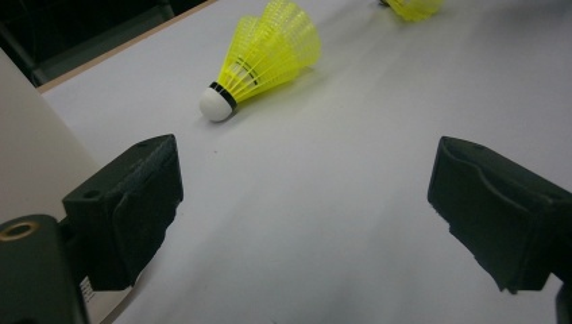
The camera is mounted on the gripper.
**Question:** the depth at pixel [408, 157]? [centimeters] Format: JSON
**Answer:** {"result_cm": 17.5}

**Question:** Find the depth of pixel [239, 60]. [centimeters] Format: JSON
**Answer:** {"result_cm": 22.8}

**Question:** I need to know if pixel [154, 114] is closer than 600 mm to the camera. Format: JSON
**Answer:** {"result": true}

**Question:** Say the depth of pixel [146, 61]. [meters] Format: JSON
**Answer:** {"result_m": 0.365}

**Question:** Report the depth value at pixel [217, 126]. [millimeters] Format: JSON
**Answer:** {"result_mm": 235}

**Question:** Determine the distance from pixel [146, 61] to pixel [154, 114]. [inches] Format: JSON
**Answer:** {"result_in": 5.4}

